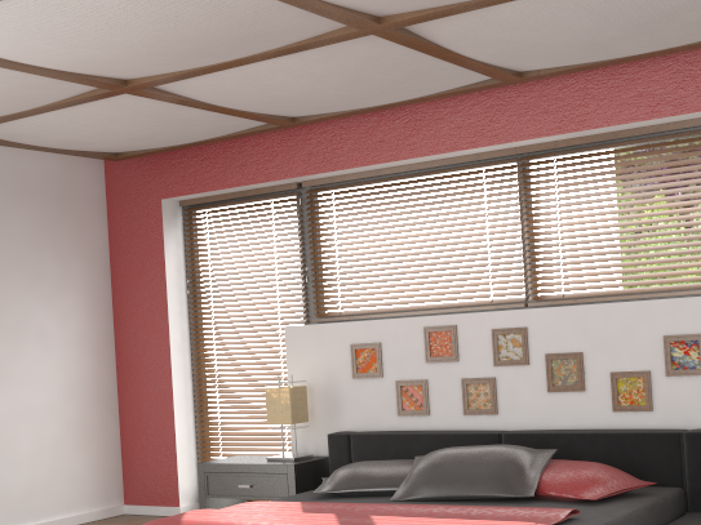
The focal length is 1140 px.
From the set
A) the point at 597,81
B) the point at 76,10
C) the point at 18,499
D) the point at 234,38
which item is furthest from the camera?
the point at 18,499

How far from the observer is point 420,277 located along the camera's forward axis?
6717 millimetres

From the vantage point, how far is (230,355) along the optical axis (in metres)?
7.44

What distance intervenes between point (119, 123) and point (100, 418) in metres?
2.33

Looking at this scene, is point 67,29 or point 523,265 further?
point 523,265

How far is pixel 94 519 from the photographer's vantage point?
7408mm

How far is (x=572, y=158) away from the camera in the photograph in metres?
6.26

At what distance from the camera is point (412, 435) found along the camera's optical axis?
20.3ft

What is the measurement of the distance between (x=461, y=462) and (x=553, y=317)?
1.02m

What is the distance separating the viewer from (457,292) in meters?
6.59

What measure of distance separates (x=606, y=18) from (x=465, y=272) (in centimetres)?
213

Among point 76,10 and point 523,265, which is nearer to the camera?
point 76,10

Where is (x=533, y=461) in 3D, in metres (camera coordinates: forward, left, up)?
(5.36, -0.86, -0.93)

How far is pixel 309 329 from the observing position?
679cm

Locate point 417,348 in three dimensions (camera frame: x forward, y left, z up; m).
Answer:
(6.40, -0.37, -0.48)

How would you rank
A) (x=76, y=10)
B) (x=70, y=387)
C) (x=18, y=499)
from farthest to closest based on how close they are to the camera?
(x=70, y=387)
(x=18, y=499)
(x=76, y=10)

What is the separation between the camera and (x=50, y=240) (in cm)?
735

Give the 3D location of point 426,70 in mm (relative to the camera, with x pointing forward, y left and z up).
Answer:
(5531, -358, 910)

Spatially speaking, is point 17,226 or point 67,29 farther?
point 17,226

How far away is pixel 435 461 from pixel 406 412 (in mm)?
938

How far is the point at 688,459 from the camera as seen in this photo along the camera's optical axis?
5421mm

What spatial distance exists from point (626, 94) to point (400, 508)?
2.45 meters

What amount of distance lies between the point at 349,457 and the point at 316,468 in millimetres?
213
